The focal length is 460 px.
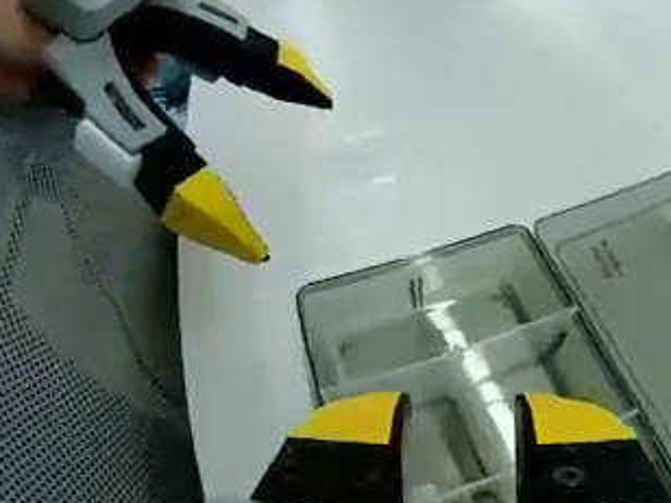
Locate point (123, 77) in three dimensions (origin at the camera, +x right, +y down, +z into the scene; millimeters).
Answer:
(-94, -69, 172)

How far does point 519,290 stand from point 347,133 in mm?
182

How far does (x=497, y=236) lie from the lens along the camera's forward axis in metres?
0.210

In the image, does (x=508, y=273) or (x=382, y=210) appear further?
(x=382, y=210)

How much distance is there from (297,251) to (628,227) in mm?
194

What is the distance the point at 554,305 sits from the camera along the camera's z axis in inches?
7.89

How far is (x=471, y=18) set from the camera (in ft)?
1.427

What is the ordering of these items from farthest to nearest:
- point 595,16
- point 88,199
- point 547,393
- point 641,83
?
1. point 595,16
2. point 641,83
3. point 88,199
4. point 547,393

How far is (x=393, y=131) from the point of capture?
1.108 feet

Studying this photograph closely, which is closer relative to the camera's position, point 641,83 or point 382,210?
point 382,210

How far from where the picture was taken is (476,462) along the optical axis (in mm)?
192

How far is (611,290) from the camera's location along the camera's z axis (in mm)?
195

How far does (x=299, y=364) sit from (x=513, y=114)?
247mm

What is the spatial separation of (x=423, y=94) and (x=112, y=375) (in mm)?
311

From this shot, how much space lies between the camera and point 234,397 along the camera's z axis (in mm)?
235

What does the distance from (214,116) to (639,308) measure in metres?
0.356

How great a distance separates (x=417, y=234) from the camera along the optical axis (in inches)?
10.92

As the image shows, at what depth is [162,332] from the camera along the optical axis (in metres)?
0.281

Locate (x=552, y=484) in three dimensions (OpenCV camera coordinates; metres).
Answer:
(0.035, 0.042, 0.067)

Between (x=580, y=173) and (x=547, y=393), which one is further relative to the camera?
(x=580, y=173)

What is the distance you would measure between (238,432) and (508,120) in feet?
0.945

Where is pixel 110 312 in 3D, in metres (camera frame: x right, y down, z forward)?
(-0.137, 0.039, 0.252)

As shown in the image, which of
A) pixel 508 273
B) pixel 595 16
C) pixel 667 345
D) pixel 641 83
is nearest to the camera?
pixel 667 345
